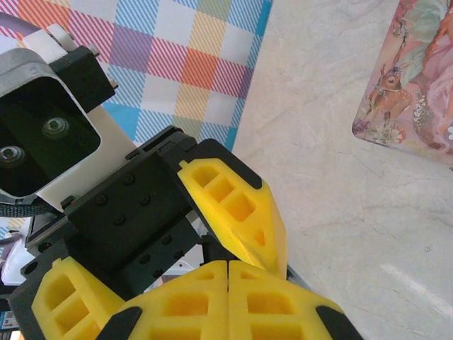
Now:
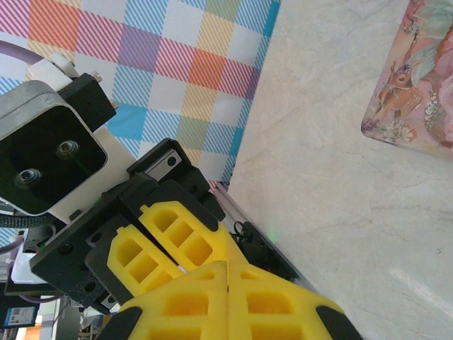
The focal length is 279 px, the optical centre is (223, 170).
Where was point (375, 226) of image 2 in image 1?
[367, 225]
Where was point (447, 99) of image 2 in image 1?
[435, 101]
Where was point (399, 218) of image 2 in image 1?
[390, 217]
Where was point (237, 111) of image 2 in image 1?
[230, 110]
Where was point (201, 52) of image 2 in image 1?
[193, 51]
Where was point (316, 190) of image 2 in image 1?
[308, 190]
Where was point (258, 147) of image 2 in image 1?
[252, 147]
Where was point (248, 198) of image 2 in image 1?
hidden
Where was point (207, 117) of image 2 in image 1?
[200, 117]
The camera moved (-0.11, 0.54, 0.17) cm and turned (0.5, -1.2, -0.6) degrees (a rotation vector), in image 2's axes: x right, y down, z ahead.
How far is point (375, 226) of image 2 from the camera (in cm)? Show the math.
In image 1: (367, 225)
Lens distortion: small
With the camera's turn undone = (367, 225) rotated by (-0.5, 1.2, 0.6) degrees = (374, 230)
Parallax in y = 230 - 226 = 4 px, too small to triangulate
Depth by eye ≈ 38.8 cm
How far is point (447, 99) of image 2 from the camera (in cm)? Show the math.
In image 1: (435, 101)
Lens distortion: small
With the camera's turn undone = (435, 101) rotated by (-0.5, 1.2, 0.6) degrees = (445, 105)
Parallax in y = 105 - 99 = 6 px, too small to triangulate
Depth by eye ≈ 25.3 cm
